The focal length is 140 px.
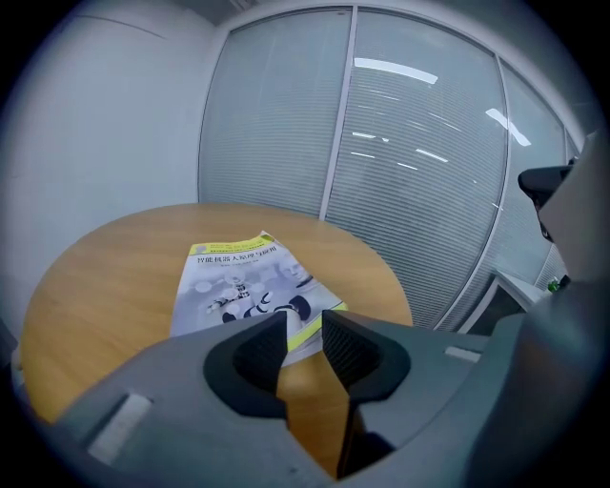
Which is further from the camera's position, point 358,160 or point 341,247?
point 358,160

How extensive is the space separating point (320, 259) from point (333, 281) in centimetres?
7.7

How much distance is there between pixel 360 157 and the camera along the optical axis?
2.177ft

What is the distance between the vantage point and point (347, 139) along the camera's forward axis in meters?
0.649

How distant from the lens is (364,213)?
0.754 meters

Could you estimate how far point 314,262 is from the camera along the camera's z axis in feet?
1.030

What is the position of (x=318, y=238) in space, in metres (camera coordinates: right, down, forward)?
(0.047, -0.013, 0.453)

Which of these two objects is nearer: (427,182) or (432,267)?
(427,182)

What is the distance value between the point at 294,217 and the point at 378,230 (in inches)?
18.97

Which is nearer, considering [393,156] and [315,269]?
[315,269]

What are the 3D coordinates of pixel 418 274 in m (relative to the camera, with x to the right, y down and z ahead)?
(0.716, 0.195, 0.747)

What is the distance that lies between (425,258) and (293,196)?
0.890 m

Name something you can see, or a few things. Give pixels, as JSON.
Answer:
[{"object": "book", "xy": [243, 287]}]

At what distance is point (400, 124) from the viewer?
1.760 feet

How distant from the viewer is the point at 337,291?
0.784 feet

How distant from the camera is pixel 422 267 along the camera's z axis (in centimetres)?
73.0

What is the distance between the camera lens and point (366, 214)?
2.466 ft

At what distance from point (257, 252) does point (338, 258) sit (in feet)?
0.639
